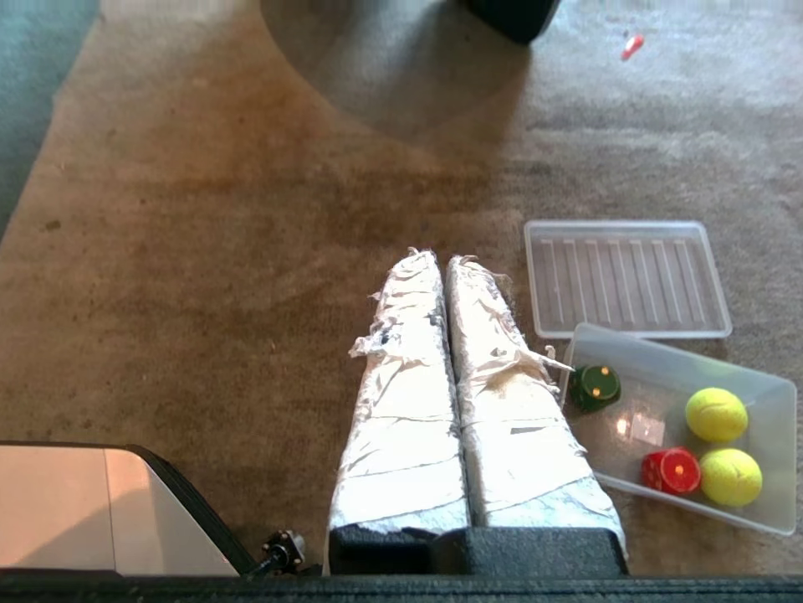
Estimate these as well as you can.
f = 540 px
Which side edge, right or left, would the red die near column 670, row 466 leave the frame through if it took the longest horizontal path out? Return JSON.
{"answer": "left"}
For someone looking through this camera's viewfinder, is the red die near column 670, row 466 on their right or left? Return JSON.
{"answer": "right"}
